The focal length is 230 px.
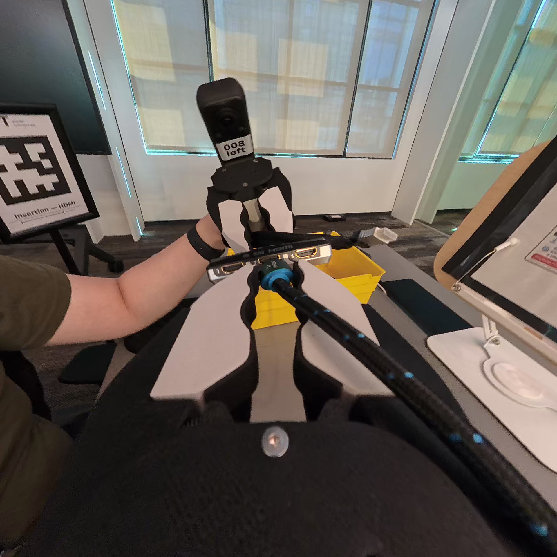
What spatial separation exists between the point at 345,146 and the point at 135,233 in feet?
8.553

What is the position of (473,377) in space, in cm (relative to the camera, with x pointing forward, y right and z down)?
(38.7, 32.2, 16.4)

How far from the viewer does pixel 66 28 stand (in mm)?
879

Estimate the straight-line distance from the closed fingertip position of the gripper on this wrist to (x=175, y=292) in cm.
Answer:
30.8

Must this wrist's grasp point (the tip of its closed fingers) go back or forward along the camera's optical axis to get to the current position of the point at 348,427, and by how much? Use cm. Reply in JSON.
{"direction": "back", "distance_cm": 9.2}

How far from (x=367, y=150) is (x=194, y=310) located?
3.531 m

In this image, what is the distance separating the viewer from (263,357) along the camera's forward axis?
408 millimetres

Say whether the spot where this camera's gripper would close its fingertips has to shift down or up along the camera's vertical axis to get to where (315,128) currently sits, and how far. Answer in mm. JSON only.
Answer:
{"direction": "up", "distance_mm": 1719}

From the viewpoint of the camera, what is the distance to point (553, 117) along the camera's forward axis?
345.7cm

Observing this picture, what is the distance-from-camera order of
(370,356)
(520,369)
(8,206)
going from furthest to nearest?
(8,206) → (520,369) → (370,356)

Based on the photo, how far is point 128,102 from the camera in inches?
83.04

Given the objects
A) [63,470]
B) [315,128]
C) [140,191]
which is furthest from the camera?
[315,128]

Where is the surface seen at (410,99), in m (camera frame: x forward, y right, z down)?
(2.749, 1.555, -2.111)

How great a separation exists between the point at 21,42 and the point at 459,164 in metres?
4.419

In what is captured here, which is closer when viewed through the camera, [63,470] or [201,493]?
[201,493]

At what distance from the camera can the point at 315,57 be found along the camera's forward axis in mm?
2344

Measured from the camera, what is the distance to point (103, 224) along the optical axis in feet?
7.824

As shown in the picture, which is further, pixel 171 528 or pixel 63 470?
pixel 63 470

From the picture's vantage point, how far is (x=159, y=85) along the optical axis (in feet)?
7.017

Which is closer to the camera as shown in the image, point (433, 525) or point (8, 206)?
point (433, 525)

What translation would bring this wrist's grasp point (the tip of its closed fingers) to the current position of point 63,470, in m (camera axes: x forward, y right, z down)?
(0.174, -0.293, 0.269)

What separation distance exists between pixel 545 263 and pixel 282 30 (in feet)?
9.761

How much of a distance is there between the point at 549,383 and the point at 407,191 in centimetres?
339.7

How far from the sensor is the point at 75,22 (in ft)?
5.406

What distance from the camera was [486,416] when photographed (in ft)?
1.111

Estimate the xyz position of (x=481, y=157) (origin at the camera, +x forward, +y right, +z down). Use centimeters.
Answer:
(349.3, 303.3, -180.6)

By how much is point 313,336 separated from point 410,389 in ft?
0.103
